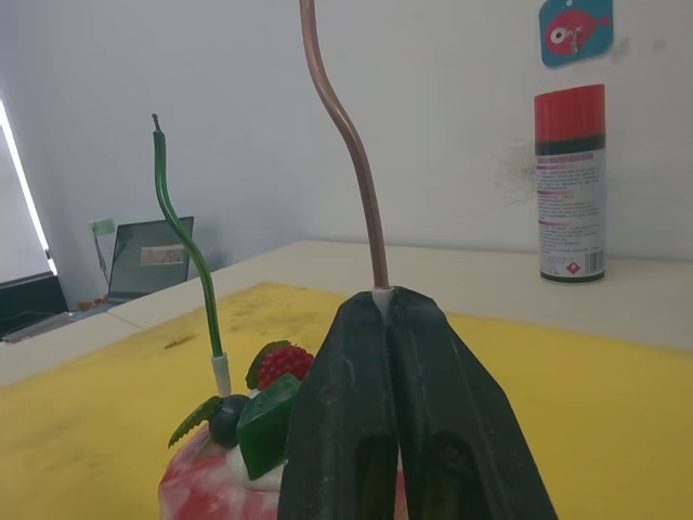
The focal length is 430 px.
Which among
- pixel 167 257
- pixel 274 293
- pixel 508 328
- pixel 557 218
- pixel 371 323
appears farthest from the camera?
pixel 167 257

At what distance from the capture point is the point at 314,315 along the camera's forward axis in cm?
42.4

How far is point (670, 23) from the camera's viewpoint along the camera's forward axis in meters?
0.408

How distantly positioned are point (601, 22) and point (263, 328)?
0.478 m

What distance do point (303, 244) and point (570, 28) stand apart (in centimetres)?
53.6

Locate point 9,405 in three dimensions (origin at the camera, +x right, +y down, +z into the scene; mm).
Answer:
(-275, 123, 340)

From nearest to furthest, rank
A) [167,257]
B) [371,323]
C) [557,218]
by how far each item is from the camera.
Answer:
[371,323] → [557,218] → [167,257]

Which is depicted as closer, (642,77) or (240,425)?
(240,425)

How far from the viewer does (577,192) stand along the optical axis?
0.410 meters

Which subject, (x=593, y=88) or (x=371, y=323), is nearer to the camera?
(x=371, y=323)

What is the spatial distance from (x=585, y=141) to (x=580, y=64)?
12.9 centimetres

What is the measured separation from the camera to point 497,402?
6.4 cm

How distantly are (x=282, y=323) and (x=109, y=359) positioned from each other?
167mm

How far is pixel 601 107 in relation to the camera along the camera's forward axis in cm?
39.5

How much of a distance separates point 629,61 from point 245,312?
0.489m

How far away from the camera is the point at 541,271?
0.462 m

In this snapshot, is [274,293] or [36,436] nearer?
[36,436]

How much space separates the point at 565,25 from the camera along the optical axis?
1.531 feet

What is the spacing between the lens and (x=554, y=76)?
0.485m

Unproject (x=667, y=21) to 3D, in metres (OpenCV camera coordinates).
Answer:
(0.315, -0.229, 0.409)

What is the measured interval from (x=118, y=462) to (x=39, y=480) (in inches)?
1.70

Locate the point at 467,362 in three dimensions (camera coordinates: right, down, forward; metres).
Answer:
(0.020, 0.018, 0.069)

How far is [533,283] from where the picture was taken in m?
0.455
